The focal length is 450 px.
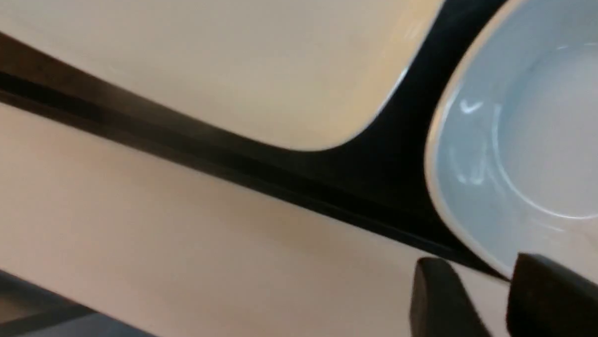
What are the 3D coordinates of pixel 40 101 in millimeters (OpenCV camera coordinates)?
(-118, -31, 211)

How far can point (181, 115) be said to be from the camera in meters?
0.205

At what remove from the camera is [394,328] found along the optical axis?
0.710 feet

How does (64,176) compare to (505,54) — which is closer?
(505,54)

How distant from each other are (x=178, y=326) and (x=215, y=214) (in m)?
0.063

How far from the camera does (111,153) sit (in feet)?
0.697

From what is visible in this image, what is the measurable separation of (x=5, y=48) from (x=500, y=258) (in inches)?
9.39

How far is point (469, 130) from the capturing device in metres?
0.182

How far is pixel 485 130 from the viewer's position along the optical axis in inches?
7.34

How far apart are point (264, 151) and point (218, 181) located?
27mm

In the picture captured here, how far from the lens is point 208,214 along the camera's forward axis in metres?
0.214

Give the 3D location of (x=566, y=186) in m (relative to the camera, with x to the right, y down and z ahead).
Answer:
(0.115, 0.008, 0.191)

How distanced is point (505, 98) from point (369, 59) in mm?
58

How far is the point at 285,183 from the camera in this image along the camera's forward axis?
206mm

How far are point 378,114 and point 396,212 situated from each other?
0.046 metres

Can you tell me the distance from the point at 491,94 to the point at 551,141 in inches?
1.37

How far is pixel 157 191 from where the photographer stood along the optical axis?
0.214 m

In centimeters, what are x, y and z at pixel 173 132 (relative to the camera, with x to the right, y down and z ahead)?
(-5.7, -1.6, 20.7)

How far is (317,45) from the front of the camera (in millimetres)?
191
